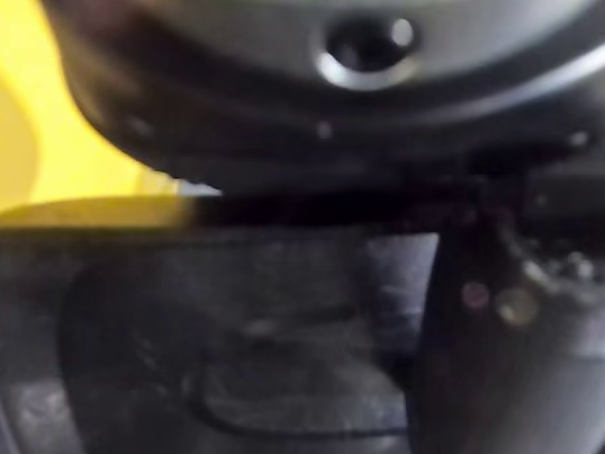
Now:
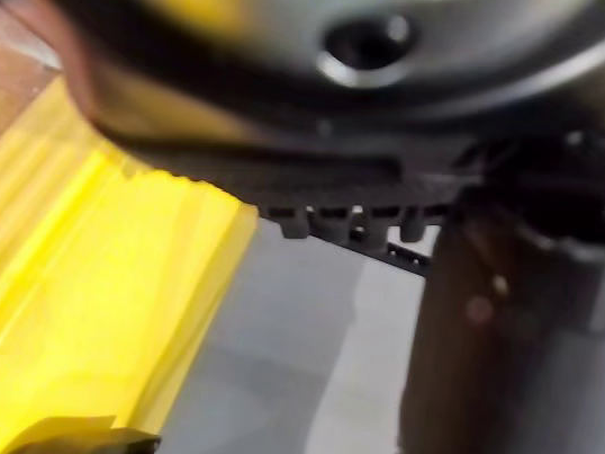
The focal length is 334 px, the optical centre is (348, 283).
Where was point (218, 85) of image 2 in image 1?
on the gripper
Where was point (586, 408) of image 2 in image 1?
moved
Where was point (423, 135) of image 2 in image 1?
on the gripper
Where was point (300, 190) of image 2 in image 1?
on the gripper
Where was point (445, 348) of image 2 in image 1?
on the gripper
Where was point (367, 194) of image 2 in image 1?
on the gripper
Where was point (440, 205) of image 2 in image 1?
on the gripper
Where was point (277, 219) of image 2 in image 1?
moved
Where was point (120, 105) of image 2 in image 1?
on the gripper
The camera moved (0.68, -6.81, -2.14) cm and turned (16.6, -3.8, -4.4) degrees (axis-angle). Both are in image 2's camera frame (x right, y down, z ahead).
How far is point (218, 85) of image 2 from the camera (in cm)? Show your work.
In image 1: it moves with the camera, so can't triangulate
Estimated depth: about 4.4 cm
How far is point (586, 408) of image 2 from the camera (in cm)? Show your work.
In image 1: it moved, so can't triangulate
Estimated depth: about 4.7 cm
